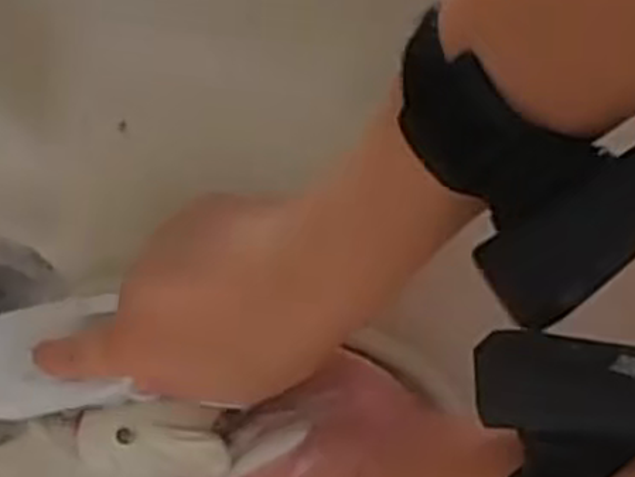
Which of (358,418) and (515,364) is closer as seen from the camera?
(515,364)

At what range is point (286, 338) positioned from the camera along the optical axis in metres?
0.41

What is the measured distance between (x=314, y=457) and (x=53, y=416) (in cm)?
14.0

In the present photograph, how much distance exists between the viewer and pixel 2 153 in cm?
54.4

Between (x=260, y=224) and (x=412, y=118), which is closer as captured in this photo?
(x=412, y=118)

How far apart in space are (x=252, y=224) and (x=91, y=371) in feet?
0.36

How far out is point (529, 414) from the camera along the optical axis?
1.202 feet

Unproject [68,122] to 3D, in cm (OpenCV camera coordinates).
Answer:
(-13.7, -6.4, 54.7)

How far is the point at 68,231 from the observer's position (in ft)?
1.82

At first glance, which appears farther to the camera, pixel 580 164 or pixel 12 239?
pixel 12 239

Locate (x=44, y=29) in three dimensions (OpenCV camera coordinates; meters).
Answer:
(-0.144, -0.110, 0.523)

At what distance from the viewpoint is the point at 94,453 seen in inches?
19.66

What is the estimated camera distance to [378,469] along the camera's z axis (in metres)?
0.42

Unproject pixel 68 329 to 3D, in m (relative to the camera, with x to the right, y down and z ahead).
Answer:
(-0.121, 0.044, 0.487)

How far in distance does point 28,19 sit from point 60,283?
0.14 meters

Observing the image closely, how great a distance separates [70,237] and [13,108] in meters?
0.08

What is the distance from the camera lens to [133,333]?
43.3 cm

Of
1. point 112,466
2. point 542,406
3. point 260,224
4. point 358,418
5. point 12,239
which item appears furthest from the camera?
point 12,239

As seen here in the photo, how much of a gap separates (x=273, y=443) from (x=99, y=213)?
0.18 metres

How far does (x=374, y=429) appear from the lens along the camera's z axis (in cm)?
44.0

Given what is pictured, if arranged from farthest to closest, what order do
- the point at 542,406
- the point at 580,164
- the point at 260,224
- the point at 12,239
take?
the point at 12,239 → the point at 260,224 → the point at 542,406 → the point at 580,164

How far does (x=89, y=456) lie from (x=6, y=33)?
8.73 inches

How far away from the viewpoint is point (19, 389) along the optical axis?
0.48m
